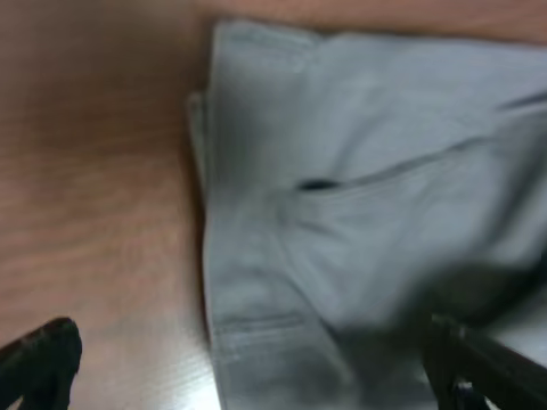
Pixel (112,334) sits 0.185 m from the camera.
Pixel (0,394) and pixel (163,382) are 0.142 m apart.
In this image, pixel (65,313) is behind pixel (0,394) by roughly 0.116 m.
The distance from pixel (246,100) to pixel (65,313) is 0.145 m.
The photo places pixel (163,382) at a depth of 0.192 m.
